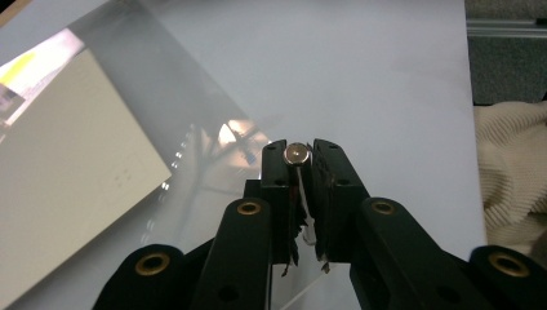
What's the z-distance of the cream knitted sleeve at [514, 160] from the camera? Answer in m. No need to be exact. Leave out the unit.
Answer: 0.21
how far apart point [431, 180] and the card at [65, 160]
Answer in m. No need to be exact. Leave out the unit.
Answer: 0.25
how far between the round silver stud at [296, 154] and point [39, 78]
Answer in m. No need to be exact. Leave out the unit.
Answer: 0.31
